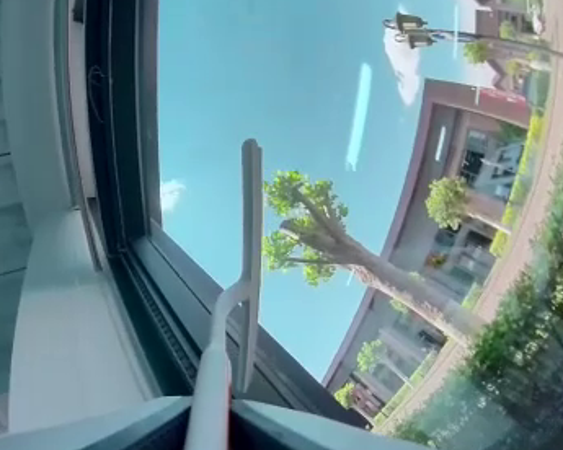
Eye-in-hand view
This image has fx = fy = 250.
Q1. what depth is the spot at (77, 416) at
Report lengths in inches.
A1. The spot at (77, 416) sits about 7.1 inches away.

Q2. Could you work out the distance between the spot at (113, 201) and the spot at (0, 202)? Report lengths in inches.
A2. I get 44.8 inches.

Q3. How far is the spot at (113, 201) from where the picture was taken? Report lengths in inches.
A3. That's 17.8 inches.

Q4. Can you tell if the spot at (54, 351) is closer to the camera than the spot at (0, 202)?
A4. Yes.

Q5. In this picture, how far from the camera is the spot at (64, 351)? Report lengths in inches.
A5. That's 10.3 inches.

